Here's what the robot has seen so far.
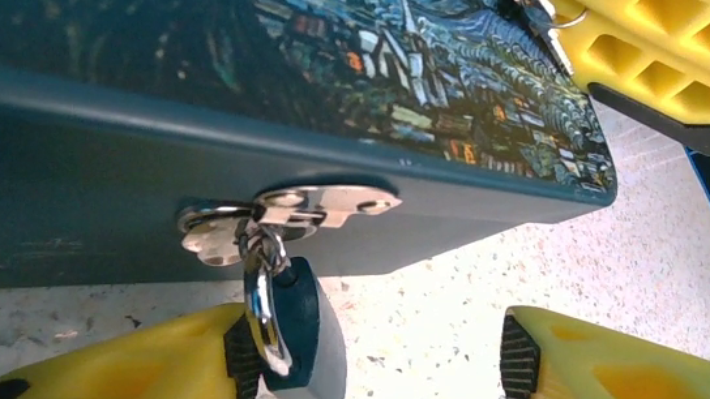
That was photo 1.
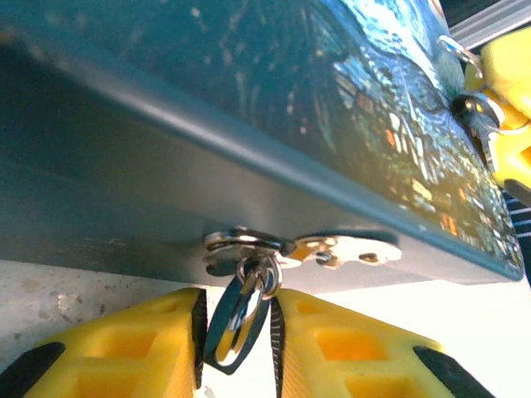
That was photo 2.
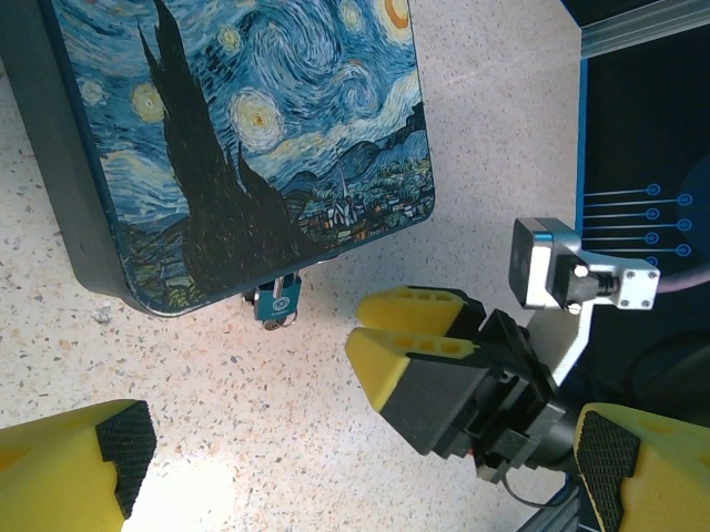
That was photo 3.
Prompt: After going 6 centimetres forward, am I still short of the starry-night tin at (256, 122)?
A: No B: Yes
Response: B

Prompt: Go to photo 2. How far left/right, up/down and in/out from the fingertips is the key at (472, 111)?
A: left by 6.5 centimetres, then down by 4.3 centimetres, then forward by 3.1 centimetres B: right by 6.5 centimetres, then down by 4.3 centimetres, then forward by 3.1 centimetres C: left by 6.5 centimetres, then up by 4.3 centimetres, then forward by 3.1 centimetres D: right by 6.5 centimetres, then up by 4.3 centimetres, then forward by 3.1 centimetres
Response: D

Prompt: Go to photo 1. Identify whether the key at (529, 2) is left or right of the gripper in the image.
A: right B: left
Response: A

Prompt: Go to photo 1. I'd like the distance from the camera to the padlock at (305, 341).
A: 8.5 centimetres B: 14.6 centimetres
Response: A

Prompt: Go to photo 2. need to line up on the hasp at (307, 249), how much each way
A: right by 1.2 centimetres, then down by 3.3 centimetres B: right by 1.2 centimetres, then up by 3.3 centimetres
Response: B

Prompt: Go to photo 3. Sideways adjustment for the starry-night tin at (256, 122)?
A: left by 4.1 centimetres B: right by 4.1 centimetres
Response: A

